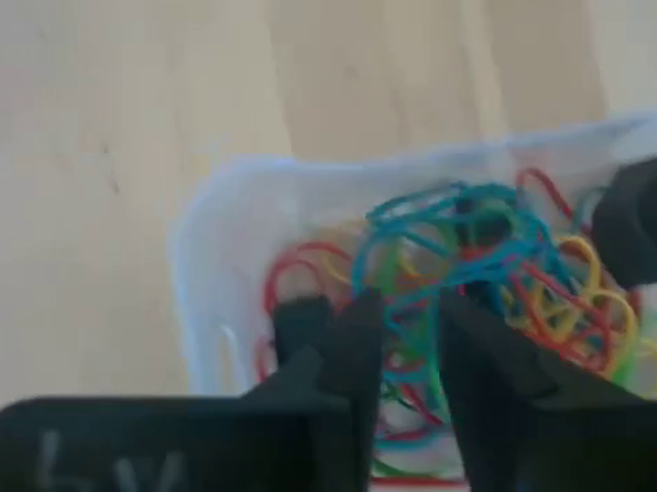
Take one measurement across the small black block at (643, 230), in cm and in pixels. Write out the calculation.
Real size ≈ 4.9 cm
Opposite edges: (630, 164), (654, 283)
Apparent size = √((654 − 630)² + (283 − 164)²) = 121 px
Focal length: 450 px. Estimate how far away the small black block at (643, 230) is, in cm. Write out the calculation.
Depth = focal length × real size / apparent size = 450 × 4.9 / 121 = 18.2 cm
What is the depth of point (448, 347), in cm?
9.3
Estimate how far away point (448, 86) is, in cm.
19.1
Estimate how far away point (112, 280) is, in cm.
17.6
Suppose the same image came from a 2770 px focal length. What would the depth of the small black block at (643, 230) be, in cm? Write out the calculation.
Depth = focal length × real size / apparent size = 2770 × 4.9 / 121 = 112.2 cm
